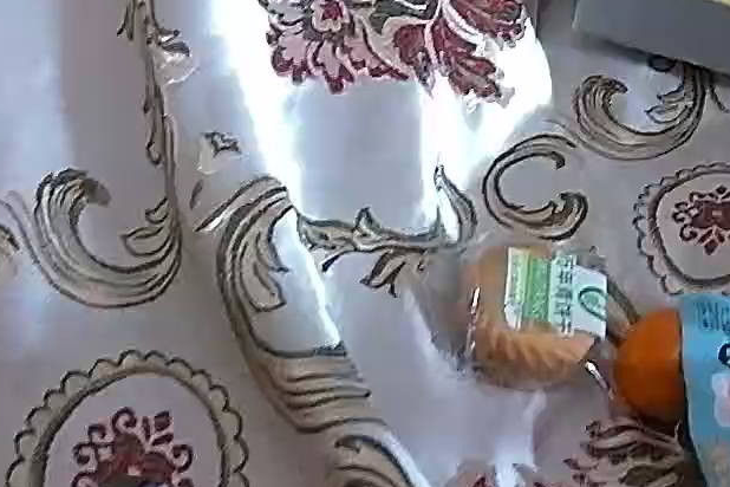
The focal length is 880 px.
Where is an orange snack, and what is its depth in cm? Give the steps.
Pixel: (651, 388)
Edges: (645, 315), (651, 418)
Size in pixels = sqrt((651 - 645)**2 + (418 - 315)**2) = 103 px
Real size ~ 3.6 cm
Depth = focal length * real size / size in pixels = 880 * 3.6 / 103 = 30.8 cm
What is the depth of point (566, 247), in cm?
33.5
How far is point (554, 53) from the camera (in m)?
0.420
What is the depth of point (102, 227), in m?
0.273
